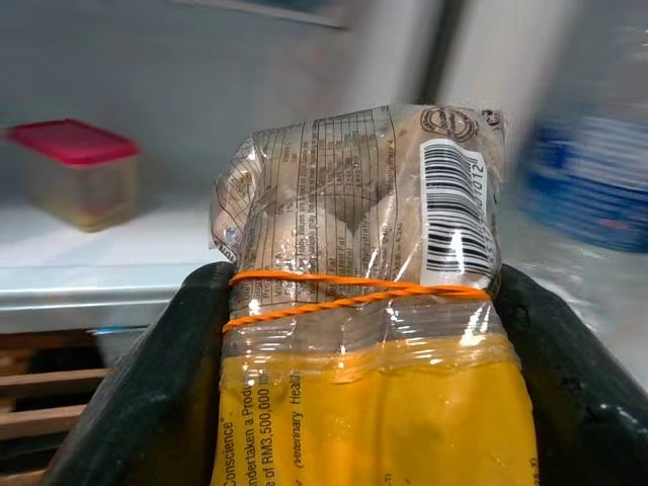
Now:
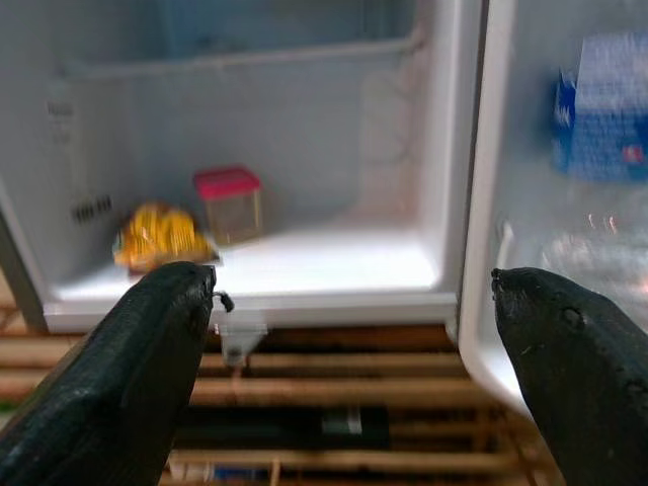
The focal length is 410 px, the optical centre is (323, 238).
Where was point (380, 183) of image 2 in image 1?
hidden
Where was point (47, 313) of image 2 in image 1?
out of view
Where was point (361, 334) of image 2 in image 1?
hidden
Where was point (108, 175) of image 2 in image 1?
out of view
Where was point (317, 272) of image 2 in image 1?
hidden
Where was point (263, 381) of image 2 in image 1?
hidden
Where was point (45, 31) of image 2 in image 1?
out of view
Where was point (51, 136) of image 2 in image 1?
out of view
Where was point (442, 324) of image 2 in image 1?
hidden
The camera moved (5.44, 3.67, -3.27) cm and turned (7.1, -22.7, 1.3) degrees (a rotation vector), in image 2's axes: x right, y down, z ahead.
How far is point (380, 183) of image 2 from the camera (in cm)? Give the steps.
Same point in image 1: hidden, so can't triangulate
Depth by eye ≈ 51.1 cm
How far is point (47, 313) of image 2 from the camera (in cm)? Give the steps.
Same point in image 1: out of view, so can't triangulate
Depth by eye ≈ 38.0 cm
